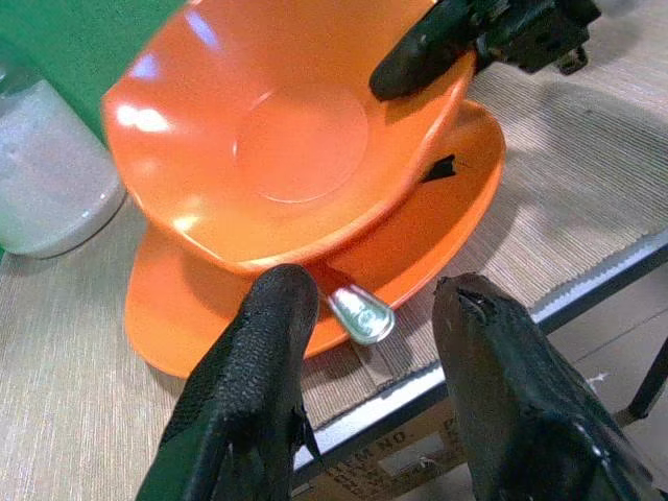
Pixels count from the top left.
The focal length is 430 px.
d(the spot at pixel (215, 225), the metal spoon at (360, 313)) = 0.09 m.
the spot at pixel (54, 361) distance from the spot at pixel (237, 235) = 0.14 m.
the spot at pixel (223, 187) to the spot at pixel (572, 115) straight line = 0.20 m.
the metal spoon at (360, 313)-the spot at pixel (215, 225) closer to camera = The metal spoon at (360, 313).
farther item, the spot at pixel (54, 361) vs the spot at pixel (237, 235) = The spot at pixel (54, 361).
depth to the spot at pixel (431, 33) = 0.17 m.
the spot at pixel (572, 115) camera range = 0.23 m.
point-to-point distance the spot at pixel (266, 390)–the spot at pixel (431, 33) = 0.16 m.
